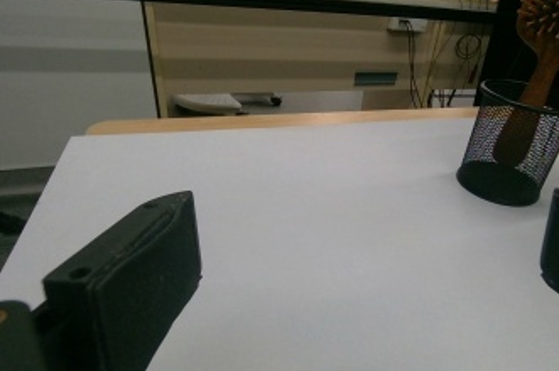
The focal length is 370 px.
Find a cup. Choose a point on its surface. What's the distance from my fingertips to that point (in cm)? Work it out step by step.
Where the fingertips would meet: pixel (362, 206), depth ≈ 11.4 cm
Cup: pixel (504, 179), depth ≈ 34.1 cm
Forward = object depth - fingertip depth = 34.1 - 11.4 = 22.7 cm
Right of the fingertips ≈ 15.1 cm
Down from the fingertips ≈ -1.0 cm
Distance = √(forward² + right² + down²) = √(22.7² + 15.1² + (-1.0)²) = 27.3 cm
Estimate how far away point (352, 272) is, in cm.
25.1
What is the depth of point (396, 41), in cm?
156.6
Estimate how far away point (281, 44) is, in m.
1.416
